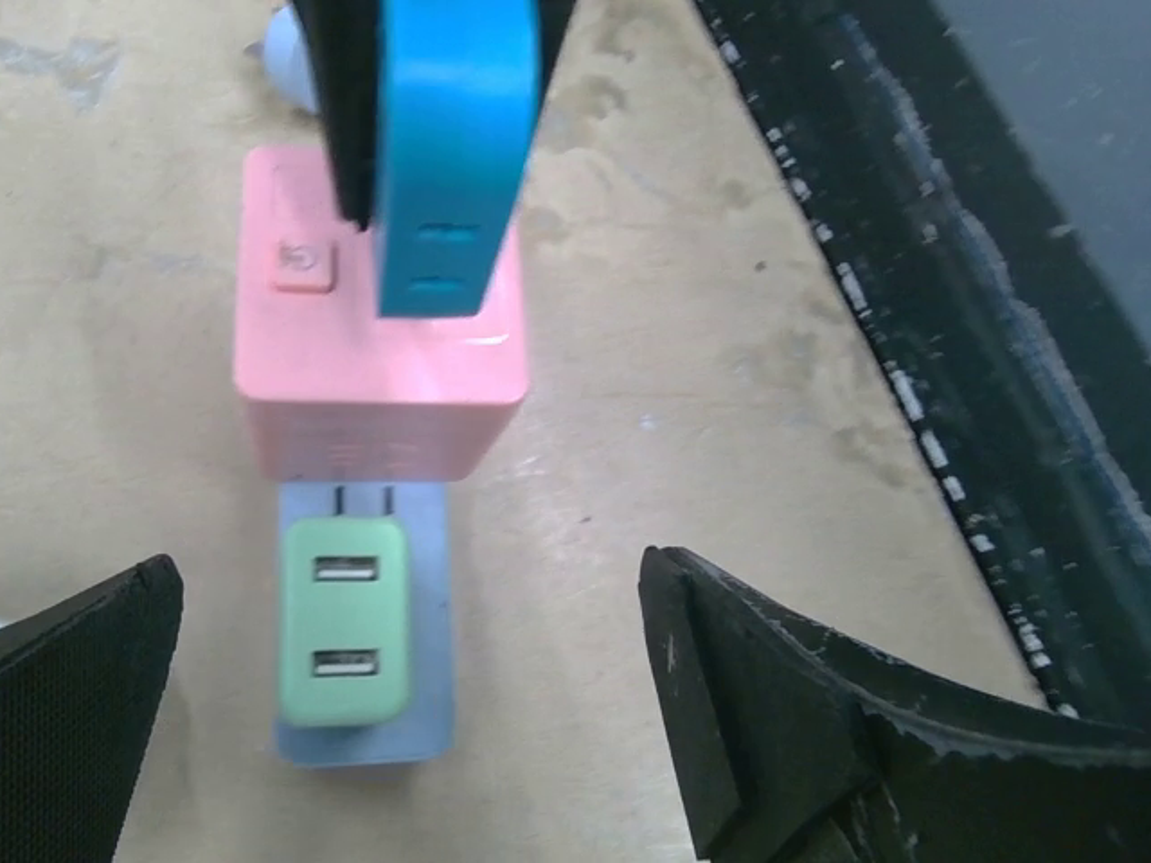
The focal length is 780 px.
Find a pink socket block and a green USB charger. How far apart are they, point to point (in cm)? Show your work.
Pink socket block: at (380, 396), depth ~ 15.1 cm
Green USB charger: at (342, 651), depth ~ 14.8 cm
Offset in the image plane ~ 4.9 cm
Depth offset = 15.1 - 14.8 = 0.3 cm
Total distance = sqrt(offset in the image plane**2 + depth offset**2) = sqrt(4.9**2 + 0.3**2) = 4.9 cm
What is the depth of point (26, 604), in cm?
20.5
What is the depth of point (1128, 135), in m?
0.338
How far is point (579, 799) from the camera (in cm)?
21.4
